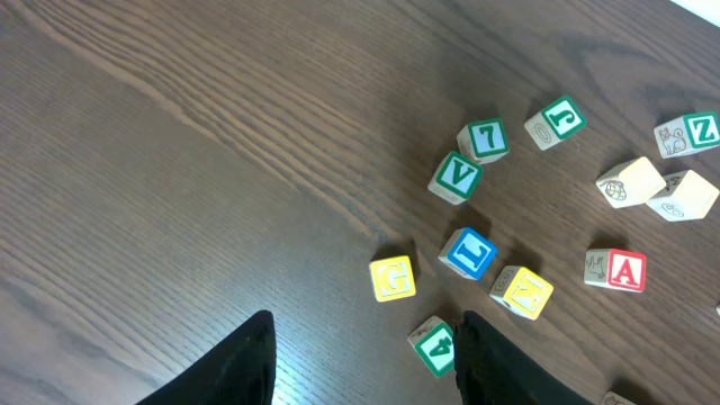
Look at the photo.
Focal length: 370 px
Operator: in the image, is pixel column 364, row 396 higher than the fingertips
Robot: Nope.
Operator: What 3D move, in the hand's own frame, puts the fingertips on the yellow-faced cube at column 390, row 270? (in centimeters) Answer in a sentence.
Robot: It's 2.1 centimeters to the right, 9.5 centimeters down and 15.5 centimeters forward.
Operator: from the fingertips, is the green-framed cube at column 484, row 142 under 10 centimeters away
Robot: nope
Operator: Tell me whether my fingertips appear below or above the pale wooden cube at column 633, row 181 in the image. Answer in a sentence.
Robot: The fingertips appear below the pale wooden cube at column 633, row 181 in the image.
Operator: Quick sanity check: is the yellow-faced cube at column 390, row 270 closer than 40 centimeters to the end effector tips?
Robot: yep
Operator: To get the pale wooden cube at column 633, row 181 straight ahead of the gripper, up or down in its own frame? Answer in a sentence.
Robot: In the tool frame, pointing straight at the pale wooden cube at column 633, row 181 requires the gripper to move down.
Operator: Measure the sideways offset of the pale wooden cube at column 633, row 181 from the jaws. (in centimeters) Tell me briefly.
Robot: Something like 22.0 centimeters to the right.
